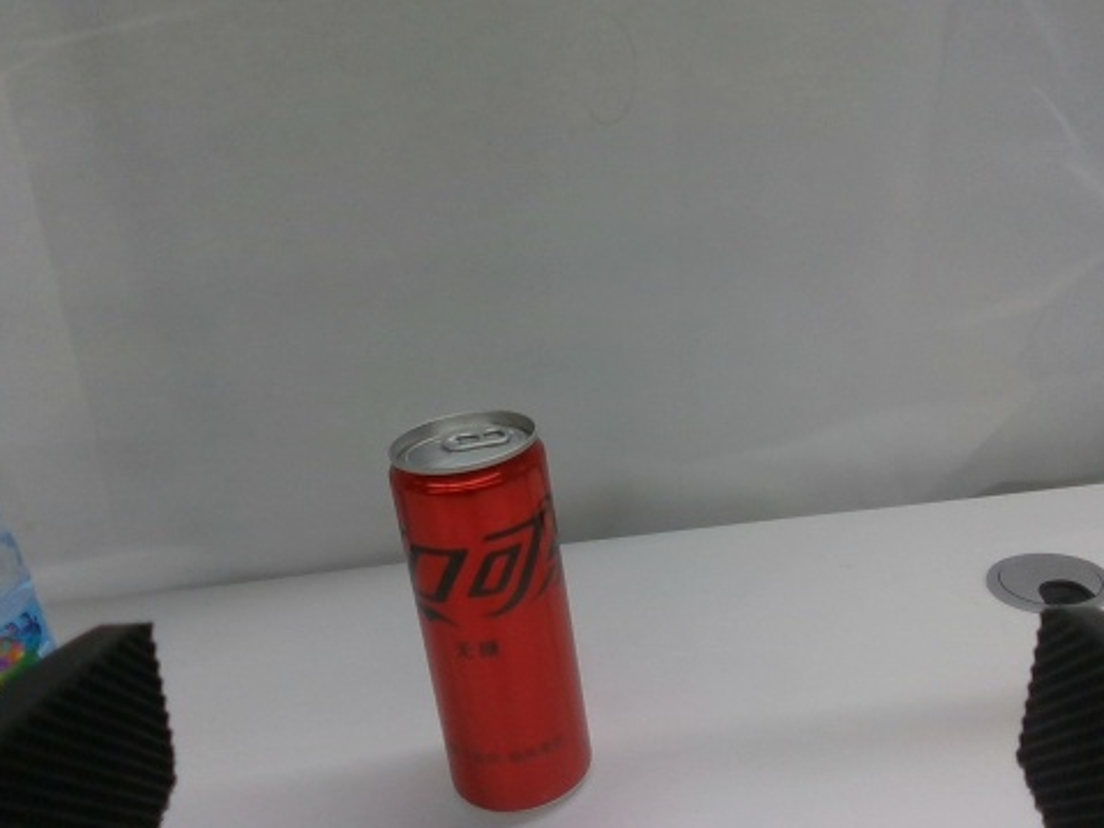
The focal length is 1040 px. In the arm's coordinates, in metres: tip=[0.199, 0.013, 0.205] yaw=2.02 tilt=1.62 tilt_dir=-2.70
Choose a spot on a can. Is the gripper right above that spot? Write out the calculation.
Can: pixel (494, 607)
Spot straight below the gripper: below the picture
Gap right in the picture ≈ -0.042 m
Gap up in the picture ≈ 0.220 m
Picture right, in the arm's axes = (cos(yaw), sin(yaw)) = (cos(2.02), sin(2.02)) = (-0.434, 0.901)
Picture up, in the arm's axes = (-sin(yaw), cos(yaw)) = (-0.901, -0.434)
Move = gap right * picture right + gap up * picture up = -0.042 * (-0.434, 0.901) + 0.220 * (-0.901, -0.434) = (-0.180, -0.133) m
Target = tip + move = (0.199, 0.013) + (-0.180, -0.133) = (0.019, -0.120) m
Distance to move = sqrt((-0.180)^2 + (-0.133)^2) = 0.224 m
Lined up (within 0.02 m)? 0.224 >= 0.02, so no
